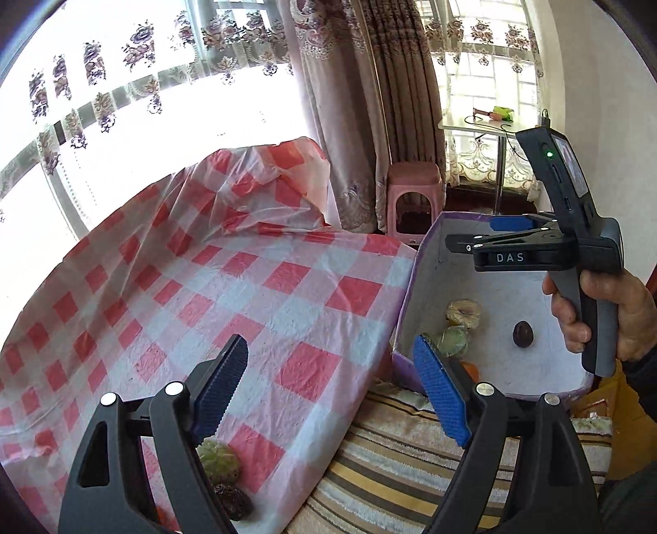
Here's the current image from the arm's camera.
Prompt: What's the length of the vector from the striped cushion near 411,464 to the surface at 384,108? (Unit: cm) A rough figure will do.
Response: 162

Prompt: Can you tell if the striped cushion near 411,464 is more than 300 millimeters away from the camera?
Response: no

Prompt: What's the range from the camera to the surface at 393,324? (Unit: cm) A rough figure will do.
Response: 27

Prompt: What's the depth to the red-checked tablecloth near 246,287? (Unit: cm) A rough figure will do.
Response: 37

